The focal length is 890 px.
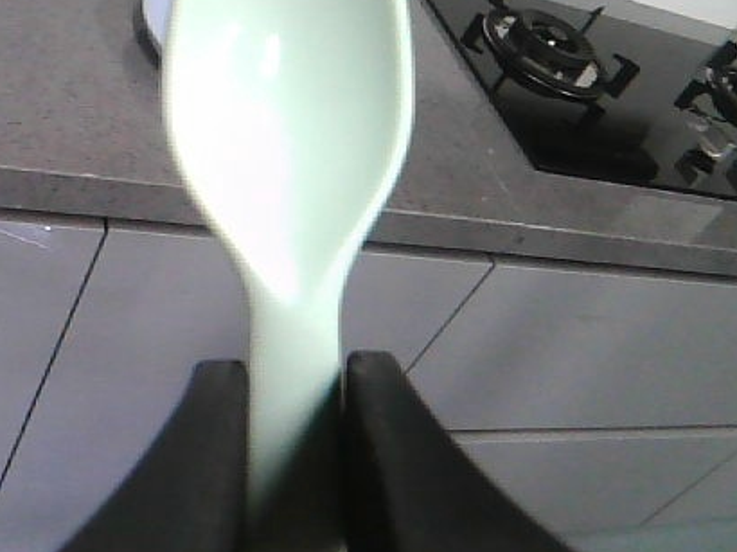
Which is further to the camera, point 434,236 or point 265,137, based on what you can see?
point 434,236

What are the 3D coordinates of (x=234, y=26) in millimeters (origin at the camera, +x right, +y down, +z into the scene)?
(-22, -41, 143)

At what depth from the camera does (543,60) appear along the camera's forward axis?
1.121 metres

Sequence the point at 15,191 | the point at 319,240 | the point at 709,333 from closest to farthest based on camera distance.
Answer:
the point at 319,240, the point at 15,191, the point at 709,333

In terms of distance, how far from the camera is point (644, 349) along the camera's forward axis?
3.822ft

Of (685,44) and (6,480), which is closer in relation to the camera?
(6,480)

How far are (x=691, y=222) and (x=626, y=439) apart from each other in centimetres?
44.0

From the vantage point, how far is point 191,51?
0.141 metres

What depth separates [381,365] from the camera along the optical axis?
11.5 centimetres

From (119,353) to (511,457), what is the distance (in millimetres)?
681

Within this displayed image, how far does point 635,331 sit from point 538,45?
36.8 centimetres

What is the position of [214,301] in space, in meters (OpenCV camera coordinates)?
(-0.134, 0.022, 0.773)

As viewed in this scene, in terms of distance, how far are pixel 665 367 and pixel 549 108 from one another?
0.386 meters

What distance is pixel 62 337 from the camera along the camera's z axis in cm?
75.1

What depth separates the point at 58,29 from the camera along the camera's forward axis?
29.02 inches

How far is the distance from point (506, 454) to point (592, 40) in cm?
60.1

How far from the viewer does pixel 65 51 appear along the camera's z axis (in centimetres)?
71.9

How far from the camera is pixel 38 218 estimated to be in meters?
0.646

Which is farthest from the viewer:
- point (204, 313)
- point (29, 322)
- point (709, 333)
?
point (709, 333)

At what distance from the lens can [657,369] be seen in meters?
1.219

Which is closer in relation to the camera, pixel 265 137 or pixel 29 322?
pixel 265 137

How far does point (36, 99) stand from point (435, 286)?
424 mm

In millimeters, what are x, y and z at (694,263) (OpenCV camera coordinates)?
(362, -16, 1042)
